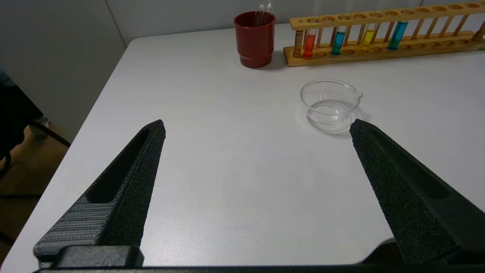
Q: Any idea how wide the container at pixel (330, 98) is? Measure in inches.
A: 3.6
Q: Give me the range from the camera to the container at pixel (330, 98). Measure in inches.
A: 16.2
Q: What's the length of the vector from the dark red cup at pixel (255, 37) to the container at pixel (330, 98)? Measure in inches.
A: 7.4
